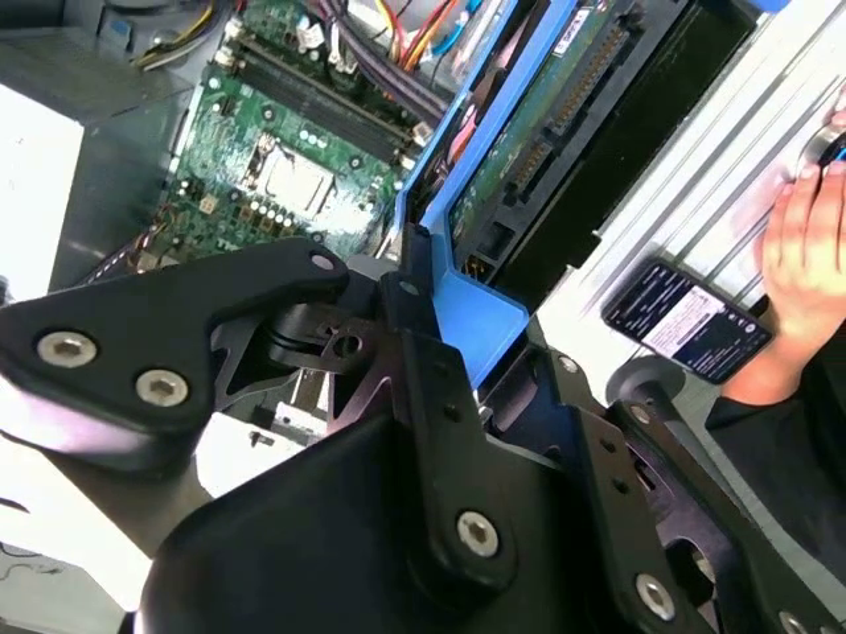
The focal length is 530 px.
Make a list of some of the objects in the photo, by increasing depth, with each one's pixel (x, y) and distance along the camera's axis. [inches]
- green computer motherboard: [266, 155], 16.1 in
- black smartphone: [661, 307], 19.1 in

